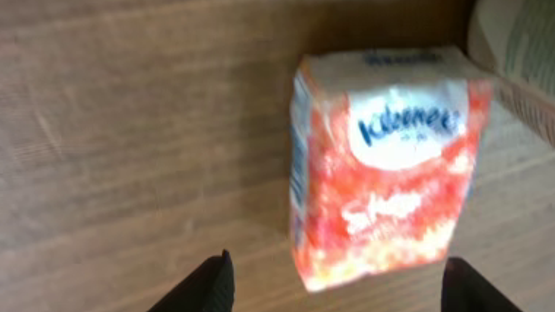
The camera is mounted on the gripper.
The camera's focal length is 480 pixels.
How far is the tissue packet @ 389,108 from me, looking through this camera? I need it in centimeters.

Around 12.2 centimeters.

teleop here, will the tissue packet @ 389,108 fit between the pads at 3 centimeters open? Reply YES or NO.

NO.

